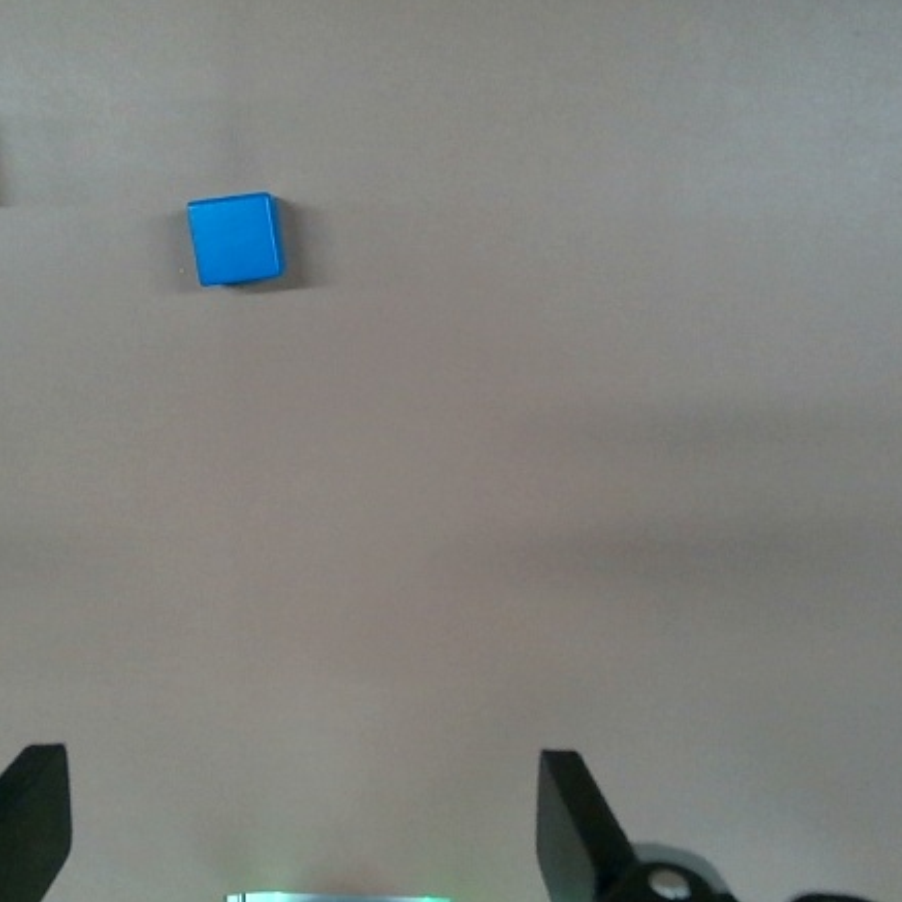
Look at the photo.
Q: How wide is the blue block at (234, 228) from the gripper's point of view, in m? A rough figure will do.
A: 0.05 meters
